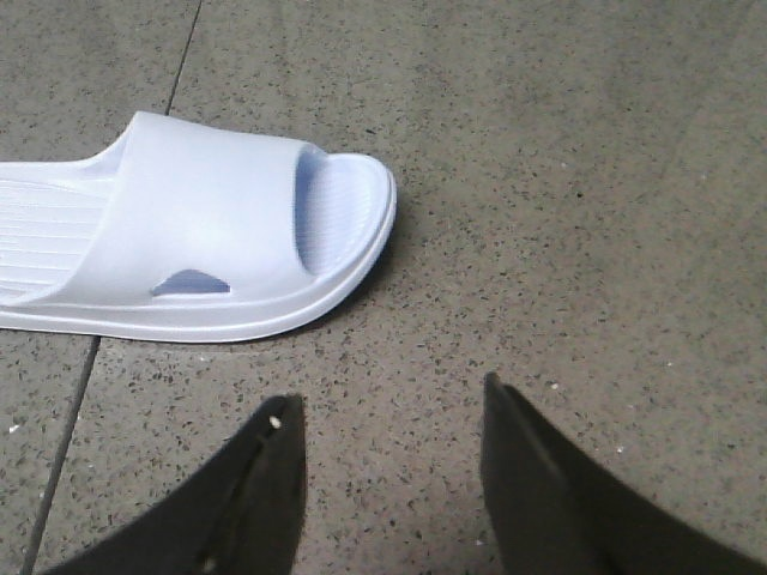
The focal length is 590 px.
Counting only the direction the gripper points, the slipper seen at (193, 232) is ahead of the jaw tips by 5.4 inches.
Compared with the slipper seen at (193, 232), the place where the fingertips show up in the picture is lower.
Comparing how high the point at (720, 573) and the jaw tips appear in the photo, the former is lower.
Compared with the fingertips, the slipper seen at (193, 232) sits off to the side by 3.2 inches to the left.
